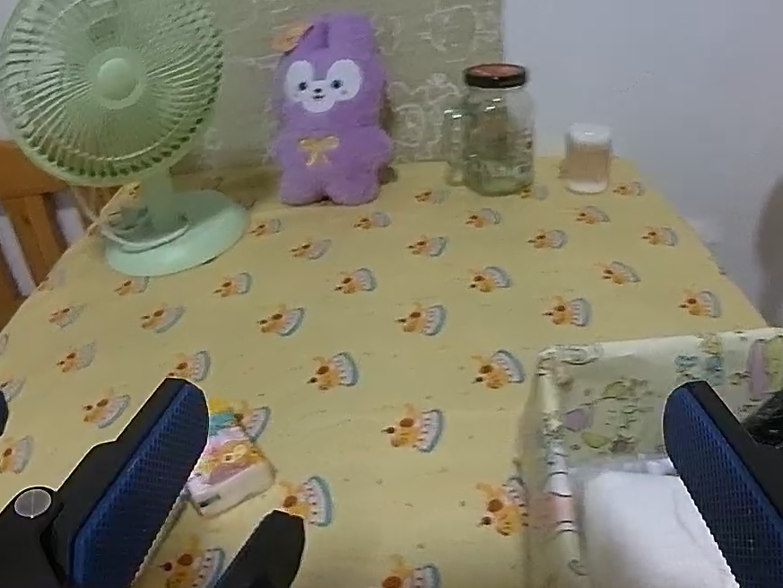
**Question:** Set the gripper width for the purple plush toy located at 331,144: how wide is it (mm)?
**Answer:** 118 mm

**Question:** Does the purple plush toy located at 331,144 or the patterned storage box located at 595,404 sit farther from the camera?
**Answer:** the purple plush toy

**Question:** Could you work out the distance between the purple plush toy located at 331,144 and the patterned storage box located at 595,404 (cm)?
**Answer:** 43.1 cm

